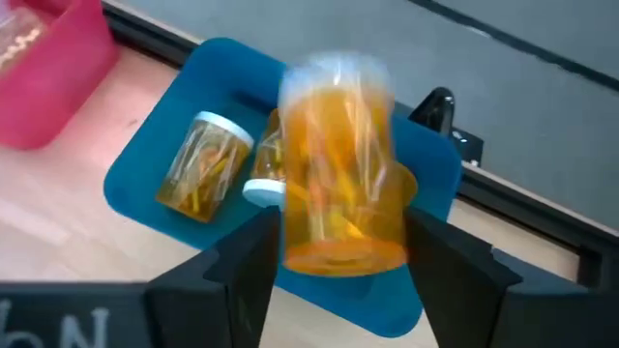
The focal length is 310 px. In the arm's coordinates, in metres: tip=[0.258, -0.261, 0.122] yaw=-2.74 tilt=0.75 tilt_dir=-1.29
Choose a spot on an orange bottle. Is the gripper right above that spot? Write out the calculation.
Orange bottle: at (340, 169)
Spot straight below the gripper: (339, 227)
Gap right in the image: about -0.003 m
Gap up in the image: about 0.012 m
Image right, in the arm's axes = (cos(yaw), sin(yaw)) = (cos(-2.74), sin(-2.74)) = (-0.920, -0.391)
Image up, in the arm's axes = (-sin(yaw), cos(yaw)) = (0.391, -0.920)
Move = gap right * image right + gap up * image up = -0.003 * (-0.920, -0.391) + 0.012 * (0.391, -0.920) = (0.007, -0.010) m
New position = tip + move = (0.258, -0.261) + (0.007, -0.010) = (0.265, -0.271) m
Length of the move = sqrt(0.007^2 + (-0.010)^2) = 0.012 m
Lined up (within 0.02 m)? 0.012 < 0.02, so yes
